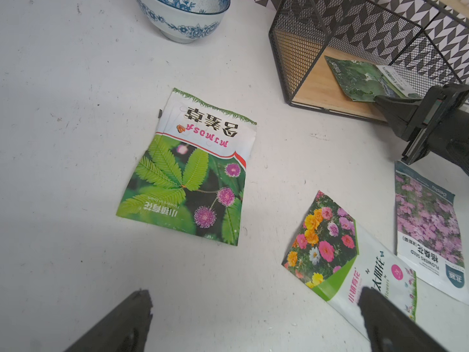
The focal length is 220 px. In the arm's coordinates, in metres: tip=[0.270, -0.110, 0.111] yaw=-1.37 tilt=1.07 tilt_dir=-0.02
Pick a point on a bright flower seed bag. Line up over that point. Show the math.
Bright flower seed bag: pixel (184, 190)
Spot straight below the gripper: (194, 299)
Error right in the image ≈ -0.019 m
Error up in the image ≈ 0.083 m
Image right, in the arm's axes = (cos(yaw), sin(yaw)) = (cos(-1.37), sin(-1.37)) = (0.199, -0.980)
Image up, in the arm's axes = (-sin(yaw), cos(yaw)) = (0.980, 0.199)
Move = error right × image right + error up × image up = -0.019 × (0.199, -0.980) + 0.083 × (0.980, 0.199) = (0.078, 0.035) m
New position = tip + move = (0.270, -0.110) + (0.078, 0.035) = (0.348, -0.075) m
Distance to move = √(0.078² + 0.035²) = 0.085 m
Lined up already (within 0.02 m)? 0.085 ≥ 0.02, so no
